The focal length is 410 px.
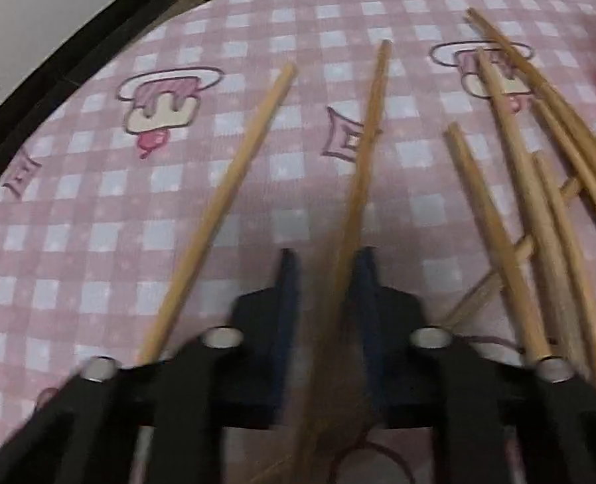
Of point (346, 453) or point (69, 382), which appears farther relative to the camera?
point (346, 453)

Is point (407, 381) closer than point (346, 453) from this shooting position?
Yes

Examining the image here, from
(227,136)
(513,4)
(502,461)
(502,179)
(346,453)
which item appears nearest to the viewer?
(502,461)

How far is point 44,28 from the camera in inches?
41.78

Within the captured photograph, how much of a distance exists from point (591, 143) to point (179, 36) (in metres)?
0.206

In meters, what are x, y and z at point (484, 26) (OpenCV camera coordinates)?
(0.095, -0.106, 0.172)

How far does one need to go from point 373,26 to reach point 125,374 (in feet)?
0.607

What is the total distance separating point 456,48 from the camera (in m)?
0.170

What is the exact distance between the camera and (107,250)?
14.4 cm

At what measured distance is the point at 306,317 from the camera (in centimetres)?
12.9

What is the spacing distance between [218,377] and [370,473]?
62 mm

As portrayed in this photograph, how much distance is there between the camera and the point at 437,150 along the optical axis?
0.148m

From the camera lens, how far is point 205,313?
0.433 feet

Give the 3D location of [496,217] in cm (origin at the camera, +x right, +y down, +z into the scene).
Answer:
(6.8, -0.6, 13.0)

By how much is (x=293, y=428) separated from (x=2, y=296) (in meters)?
0.126

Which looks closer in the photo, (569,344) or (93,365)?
(93,365)

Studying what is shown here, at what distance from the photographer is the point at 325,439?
11.2cm

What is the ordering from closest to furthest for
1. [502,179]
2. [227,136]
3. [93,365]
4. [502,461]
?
[502,461], [93,365], [502,179], [227,136]

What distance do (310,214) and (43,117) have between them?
1.401 m

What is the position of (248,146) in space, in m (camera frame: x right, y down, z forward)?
(-0.019, -0.036, 0.155)

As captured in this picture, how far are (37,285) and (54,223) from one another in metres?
0.028

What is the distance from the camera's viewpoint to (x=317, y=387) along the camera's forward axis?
0.119 meters

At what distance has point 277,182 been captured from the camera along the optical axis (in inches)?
5.88
